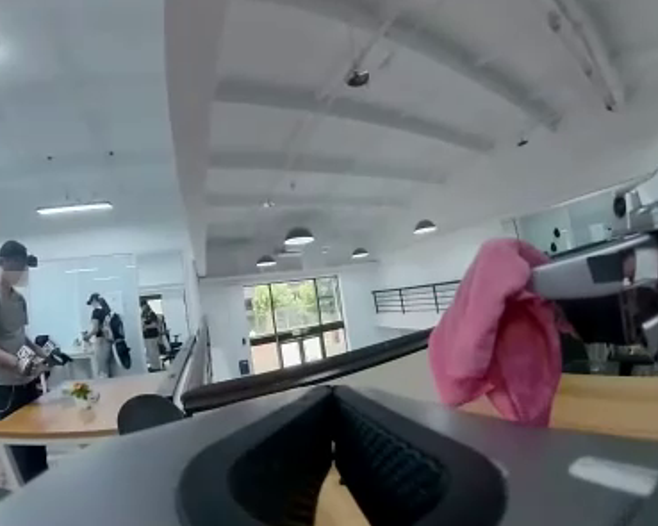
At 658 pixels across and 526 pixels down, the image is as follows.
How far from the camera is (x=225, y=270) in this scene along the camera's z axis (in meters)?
6.52

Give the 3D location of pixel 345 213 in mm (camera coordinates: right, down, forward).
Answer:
(411, -1294, 6840)

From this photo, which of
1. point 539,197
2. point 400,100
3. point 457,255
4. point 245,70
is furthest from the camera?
point 457,255

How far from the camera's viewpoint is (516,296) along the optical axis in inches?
6.24

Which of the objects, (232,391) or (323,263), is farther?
(323,263)

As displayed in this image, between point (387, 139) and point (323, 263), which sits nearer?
point (387, 139)

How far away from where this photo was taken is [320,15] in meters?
1.80

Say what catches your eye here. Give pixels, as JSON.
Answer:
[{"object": "cloth", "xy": [501, 341]}]

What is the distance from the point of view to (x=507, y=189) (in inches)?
197.70

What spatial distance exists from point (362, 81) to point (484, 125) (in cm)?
355.6

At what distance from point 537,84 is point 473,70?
139.8cm

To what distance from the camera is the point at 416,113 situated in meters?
3.81

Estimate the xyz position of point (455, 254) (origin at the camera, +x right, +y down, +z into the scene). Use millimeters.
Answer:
(3066, -213, 6131)

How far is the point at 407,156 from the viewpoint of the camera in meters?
4.98

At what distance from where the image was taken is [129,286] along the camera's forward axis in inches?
158.22

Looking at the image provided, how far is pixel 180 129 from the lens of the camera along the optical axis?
1.23 m

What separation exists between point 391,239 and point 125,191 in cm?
618.0

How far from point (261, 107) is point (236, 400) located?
3520 millimetres
